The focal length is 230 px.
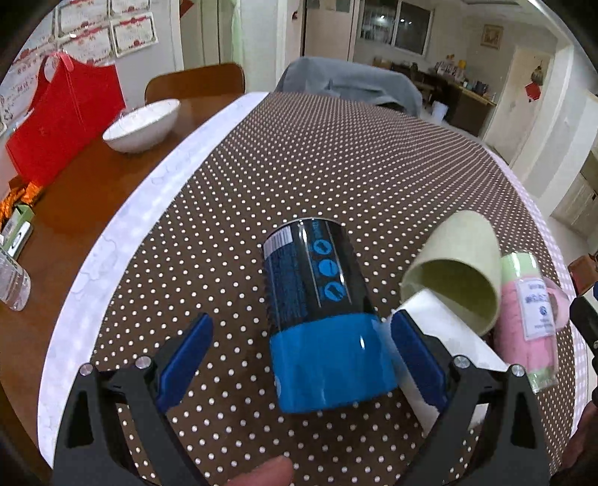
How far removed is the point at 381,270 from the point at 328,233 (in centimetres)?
8.7

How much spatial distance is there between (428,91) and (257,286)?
4.574 metres

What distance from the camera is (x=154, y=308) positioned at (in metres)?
0.161

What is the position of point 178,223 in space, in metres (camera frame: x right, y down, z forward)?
(-0.128, -0.028, 0.216)

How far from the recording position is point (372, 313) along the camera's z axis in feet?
0.377

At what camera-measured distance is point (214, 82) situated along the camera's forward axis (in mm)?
581

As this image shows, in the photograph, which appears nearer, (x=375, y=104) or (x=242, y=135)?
(x=242, y=135)

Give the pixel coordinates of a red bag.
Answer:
[63,116]

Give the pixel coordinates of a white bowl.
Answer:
(142, 125)

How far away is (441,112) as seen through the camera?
8.399 feet

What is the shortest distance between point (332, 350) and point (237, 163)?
0.265 metres

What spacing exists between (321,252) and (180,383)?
0.316 feet

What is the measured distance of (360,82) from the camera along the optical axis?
61.4 cm

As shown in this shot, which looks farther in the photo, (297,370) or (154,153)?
(154,153)

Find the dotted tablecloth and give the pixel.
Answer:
(299, 168)

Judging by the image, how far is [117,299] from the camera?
0.160 metres

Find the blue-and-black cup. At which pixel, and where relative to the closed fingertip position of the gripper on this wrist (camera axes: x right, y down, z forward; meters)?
(318, 321), offset (0.009, -0.001, -0.026)

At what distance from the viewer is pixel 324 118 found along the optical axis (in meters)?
0.390

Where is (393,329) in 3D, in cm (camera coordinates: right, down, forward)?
(4.7, 4.0, 10.4)

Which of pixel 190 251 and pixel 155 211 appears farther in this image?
pixel 155 211

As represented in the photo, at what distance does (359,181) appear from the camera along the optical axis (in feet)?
0.891
